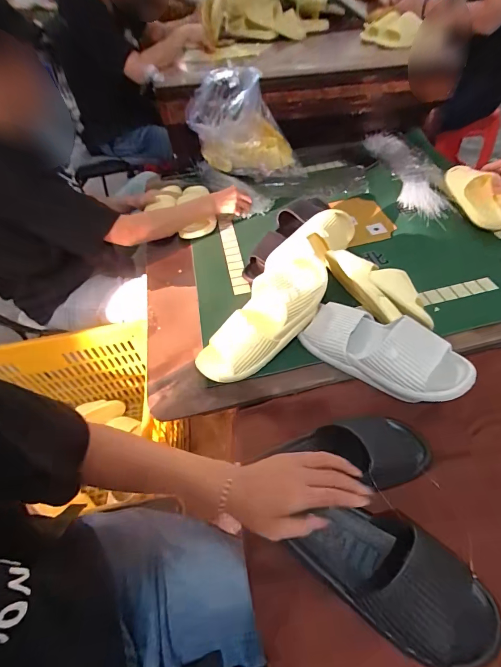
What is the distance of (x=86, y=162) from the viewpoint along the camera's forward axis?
1.430 meters

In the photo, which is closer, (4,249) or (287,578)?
(287,578)

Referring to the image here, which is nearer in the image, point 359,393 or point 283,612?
point 283,612

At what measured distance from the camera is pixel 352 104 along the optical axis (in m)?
1.078

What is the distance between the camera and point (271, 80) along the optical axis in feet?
3.373

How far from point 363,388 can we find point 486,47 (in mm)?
1122

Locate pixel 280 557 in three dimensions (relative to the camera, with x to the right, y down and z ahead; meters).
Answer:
(0.040, 0.292, 0.452)

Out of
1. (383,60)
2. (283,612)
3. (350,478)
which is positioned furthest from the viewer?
(383,60)

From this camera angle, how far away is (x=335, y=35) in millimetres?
1265

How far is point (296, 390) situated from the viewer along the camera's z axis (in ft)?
1.951

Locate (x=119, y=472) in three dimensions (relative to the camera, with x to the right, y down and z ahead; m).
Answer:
(-0.152, 0.160, 0.407)

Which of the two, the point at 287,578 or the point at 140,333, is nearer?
the point at 287,578

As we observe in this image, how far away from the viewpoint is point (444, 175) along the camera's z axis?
93.6cm

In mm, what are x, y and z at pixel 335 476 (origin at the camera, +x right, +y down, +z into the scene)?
(95, 158, 377)

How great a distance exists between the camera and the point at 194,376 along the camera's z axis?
2.071 ft

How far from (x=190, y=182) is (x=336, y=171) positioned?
1.598 ft

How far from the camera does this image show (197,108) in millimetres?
1006

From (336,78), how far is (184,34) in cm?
57.6

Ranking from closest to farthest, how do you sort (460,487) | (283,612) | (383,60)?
(283,612)
(460,487)
(383,60)

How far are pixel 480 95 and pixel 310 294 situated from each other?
1134mm

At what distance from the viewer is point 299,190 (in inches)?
41.57

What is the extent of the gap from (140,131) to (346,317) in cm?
121.4

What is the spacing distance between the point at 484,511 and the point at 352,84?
3.873ft
